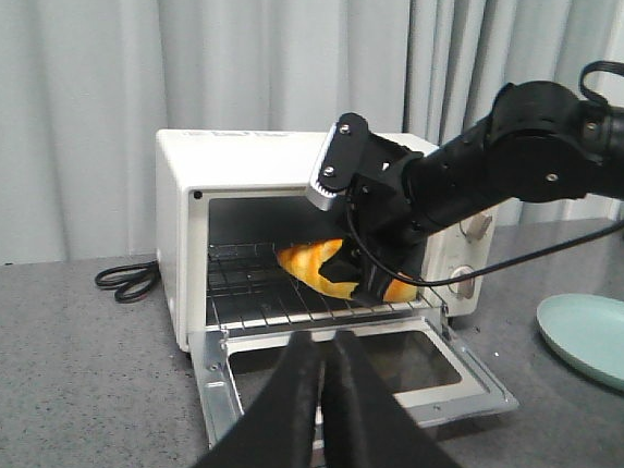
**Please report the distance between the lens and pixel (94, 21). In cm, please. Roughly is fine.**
65 centimeters.

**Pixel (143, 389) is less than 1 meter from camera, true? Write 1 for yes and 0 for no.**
1

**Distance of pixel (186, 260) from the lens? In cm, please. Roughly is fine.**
50 centimeters.

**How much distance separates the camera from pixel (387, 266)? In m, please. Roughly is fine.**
0.43 meters.

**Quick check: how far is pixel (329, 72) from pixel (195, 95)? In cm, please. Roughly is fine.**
20 centimeters.

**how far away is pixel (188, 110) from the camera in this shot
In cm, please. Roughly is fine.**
76 centimeters.

